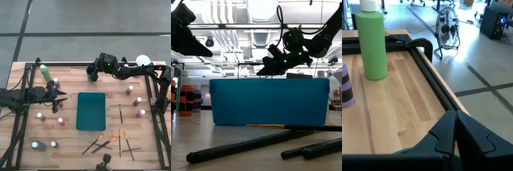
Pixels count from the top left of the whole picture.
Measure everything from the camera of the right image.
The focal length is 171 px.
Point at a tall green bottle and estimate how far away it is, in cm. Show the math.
Location: (373, 42)
Endpoints: (359, 40), (384, 36)
Span in pixels = sqrt((384 - 359)^2 + (40 - 36)^2) = 25 px
Actual span ≈ 4.9 cm
Depth = focal length * actual span / span in pixels = 171 * 4.9 / 25 = 33.5 cm
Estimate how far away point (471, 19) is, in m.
4.040
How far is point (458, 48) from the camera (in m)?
2.710
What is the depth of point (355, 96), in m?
0.329
